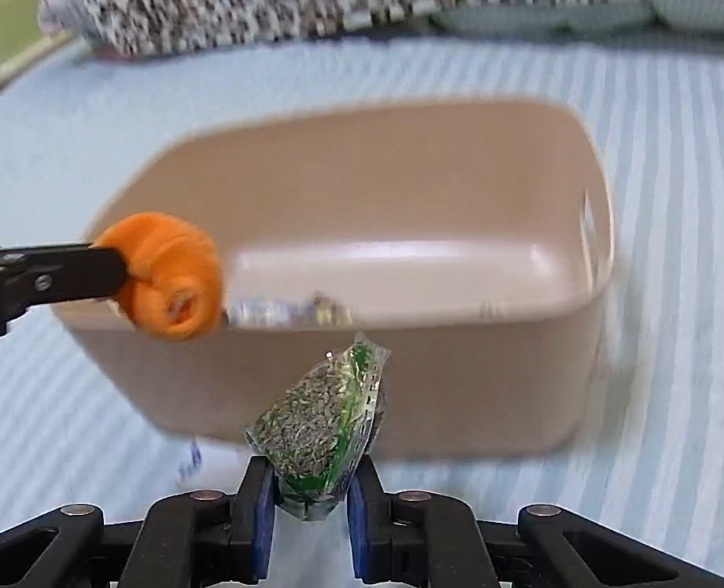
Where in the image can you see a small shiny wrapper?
[284, 312]

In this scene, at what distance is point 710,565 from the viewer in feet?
0.74

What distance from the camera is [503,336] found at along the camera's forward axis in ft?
0.73

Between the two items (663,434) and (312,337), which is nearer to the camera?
(312,337)

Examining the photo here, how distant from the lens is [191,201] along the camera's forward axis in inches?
17.01

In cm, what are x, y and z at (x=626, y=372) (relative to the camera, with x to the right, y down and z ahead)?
(15.7, 4.4, 32.0)

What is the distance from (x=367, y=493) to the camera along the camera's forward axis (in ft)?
0.34

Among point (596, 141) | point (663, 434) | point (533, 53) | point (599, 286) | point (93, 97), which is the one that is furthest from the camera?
point (93, 97)

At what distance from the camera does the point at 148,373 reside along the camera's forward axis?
0.28 metres

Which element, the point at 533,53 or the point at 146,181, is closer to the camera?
the point at 146,181

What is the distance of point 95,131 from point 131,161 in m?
0.17

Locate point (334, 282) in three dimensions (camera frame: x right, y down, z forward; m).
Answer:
(-0.020, -0.008, 0.432)

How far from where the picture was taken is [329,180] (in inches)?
16.50

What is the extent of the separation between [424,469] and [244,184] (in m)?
0.25

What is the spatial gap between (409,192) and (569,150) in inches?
4.83

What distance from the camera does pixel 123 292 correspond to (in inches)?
7.55

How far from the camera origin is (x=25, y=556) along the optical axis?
0.07m

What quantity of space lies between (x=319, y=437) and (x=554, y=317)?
4.88 inches
